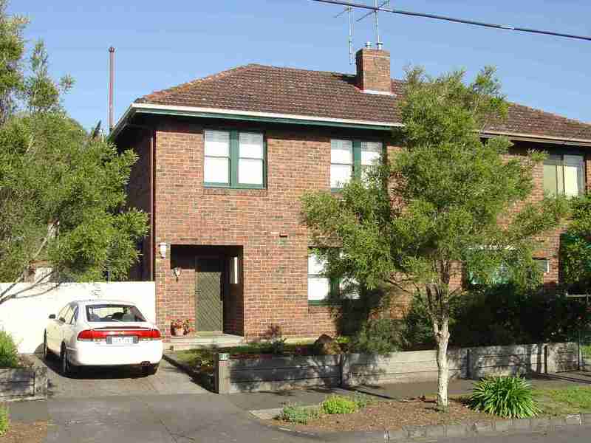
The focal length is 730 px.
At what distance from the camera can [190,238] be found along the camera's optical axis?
17.9m

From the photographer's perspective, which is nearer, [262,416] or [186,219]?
[262,416]

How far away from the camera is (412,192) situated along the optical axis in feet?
35.3

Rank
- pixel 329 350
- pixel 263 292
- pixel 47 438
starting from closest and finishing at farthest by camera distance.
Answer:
1. pixel 47 438
2. pixel 329 350
3. pixel 263 292

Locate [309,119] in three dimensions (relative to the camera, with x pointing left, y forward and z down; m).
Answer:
(-0.35, 18.66, -2.59)

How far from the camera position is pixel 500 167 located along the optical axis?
423 inches

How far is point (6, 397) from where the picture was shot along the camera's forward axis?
455 inches

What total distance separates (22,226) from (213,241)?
29.9ft

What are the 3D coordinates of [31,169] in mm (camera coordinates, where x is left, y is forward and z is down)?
(3265, 9062, -644)

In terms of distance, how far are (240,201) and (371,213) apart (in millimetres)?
7930

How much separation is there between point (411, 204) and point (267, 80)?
1116cm

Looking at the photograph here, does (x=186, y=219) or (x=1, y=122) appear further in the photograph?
(x=186, y=219)

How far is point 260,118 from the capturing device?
18.2m

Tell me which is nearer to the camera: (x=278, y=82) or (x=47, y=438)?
(x=47, y=438)

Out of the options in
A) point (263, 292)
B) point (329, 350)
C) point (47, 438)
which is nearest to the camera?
point (47, 438)

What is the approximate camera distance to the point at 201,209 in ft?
59.1

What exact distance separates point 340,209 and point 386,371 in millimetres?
4035

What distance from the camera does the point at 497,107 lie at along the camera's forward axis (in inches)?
444

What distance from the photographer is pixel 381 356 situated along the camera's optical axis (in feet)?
44.2

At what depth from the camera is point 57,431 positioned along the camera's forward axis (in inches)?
380

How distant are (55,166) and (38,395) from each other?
14.2 ft

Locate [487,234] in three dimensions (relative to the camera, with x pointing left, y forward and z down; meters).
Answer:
(-2.78, 10.59, 0.19)

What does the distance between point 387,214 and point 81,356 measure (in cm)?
608
